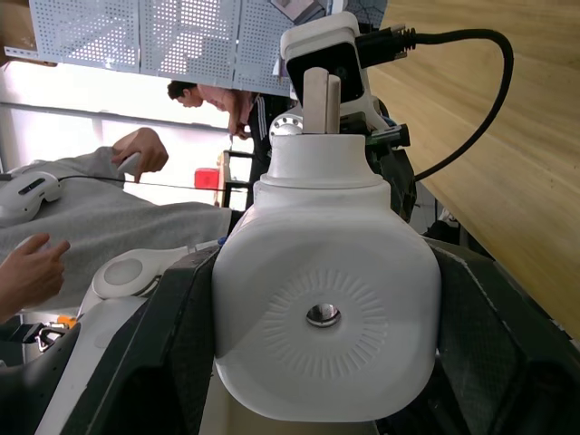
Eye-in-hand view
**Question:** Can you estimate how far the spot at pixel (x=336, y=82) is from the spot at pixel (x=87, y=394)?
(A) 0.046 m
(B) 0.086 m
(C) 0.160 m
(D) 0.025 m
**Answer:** B

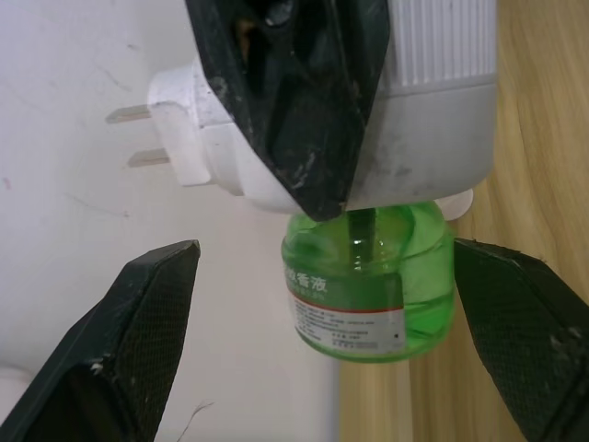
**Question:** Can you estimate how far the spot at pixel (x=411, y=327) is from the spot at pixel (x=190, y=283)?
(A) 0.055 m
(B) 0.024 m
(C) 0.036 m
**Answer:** A

